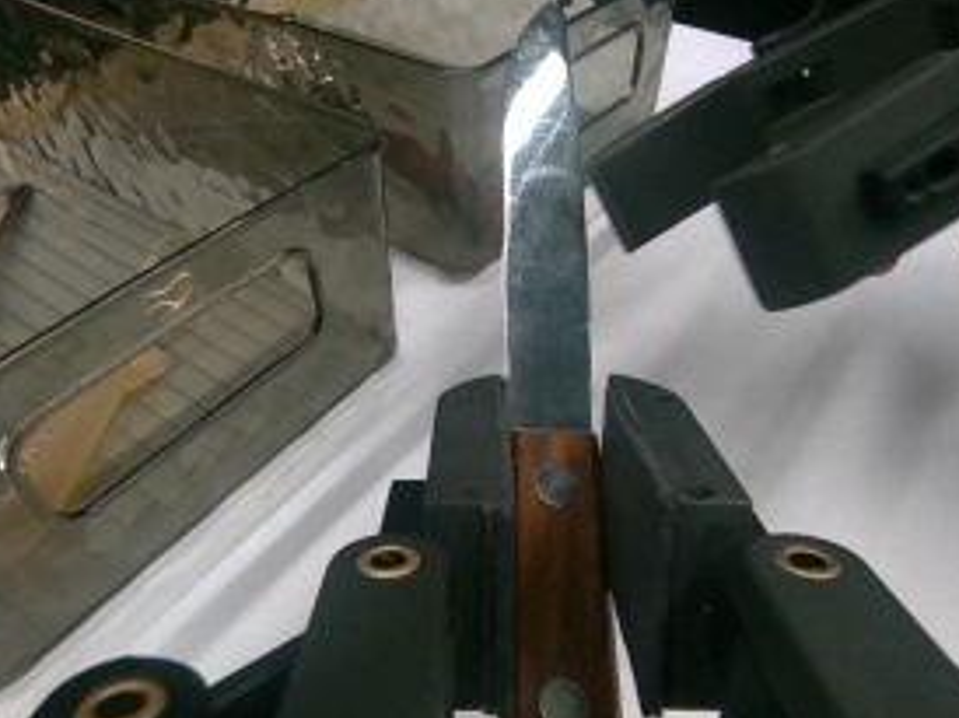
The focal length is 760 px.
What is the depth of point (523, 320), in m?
0.110
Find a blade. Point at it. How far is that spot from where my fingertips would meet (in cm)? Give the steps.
Where the fingertips would meet: at (555, 435), depth ~ 11.2 cm
Blade: at (544, 271), depth ~ 11.3 cm
Forward = object depth - fingertip depth = 11.3 - 11.2 = 0.1 cm
Right of the fingertips ~ -0.2 cm
Down from the fingertips ~ -2.4 cm
Straight-line distance = sqrt(forward**2 + right**2 + down**2) = sqrt(0.1**2 + (-0.2)**2 + (-2.4)**2) = 2.4 cm
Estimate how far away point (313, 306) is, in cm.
20.4
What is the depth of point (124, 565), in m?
0.186
